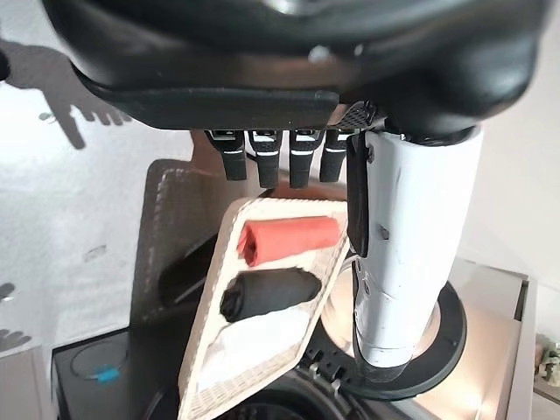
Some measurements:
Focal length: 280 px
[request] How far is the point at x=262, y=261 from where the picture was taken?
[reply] roughly 407 mm
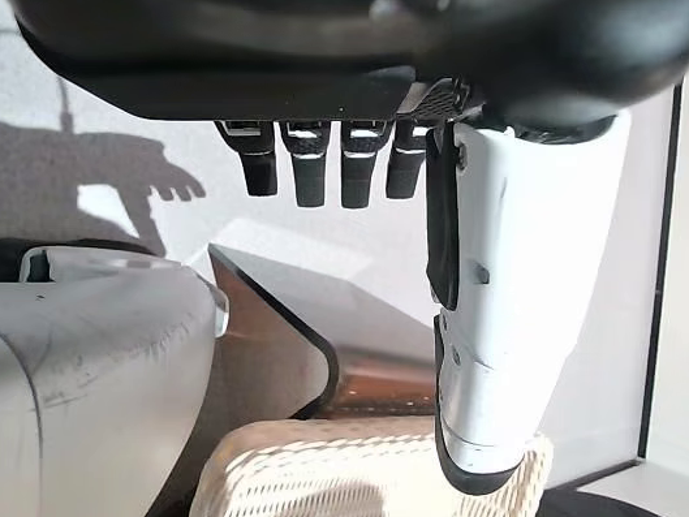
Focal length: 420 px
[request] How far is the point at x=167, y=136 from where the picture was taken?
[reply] roughly 542 mm
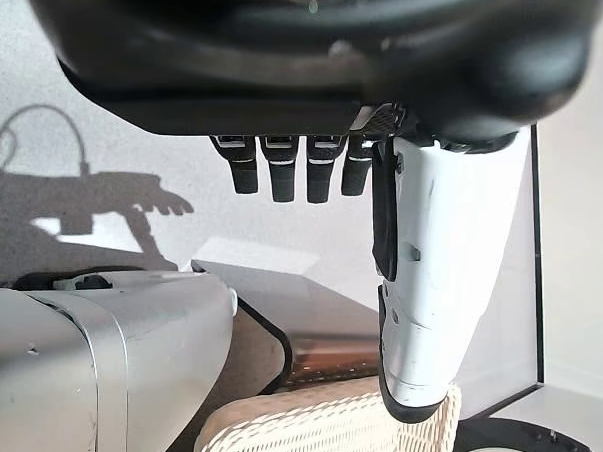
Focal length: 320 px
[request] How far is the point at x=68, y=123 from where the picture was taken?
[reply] roughly 494 mm
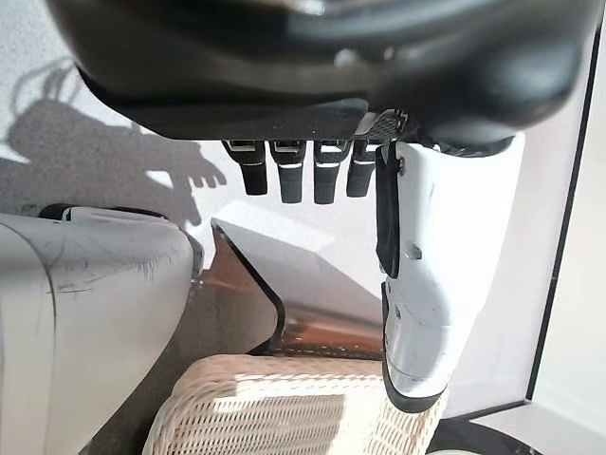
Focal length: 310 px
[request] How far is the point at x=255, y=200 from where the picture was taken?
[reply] roughly 637 mm
